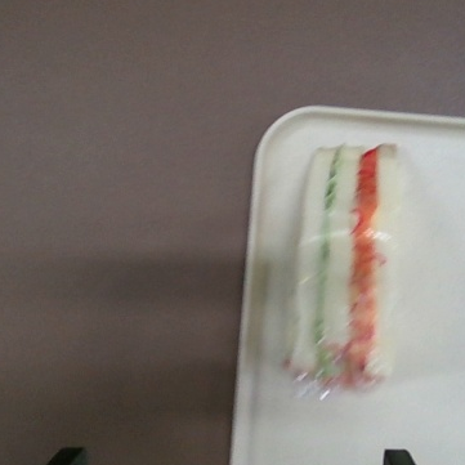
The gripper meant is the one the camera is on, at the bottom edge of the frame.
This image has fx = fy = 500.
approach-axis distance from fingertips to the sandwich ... 118mm
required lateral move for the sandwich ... right
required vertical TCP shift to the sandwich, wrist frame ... up by 49mm
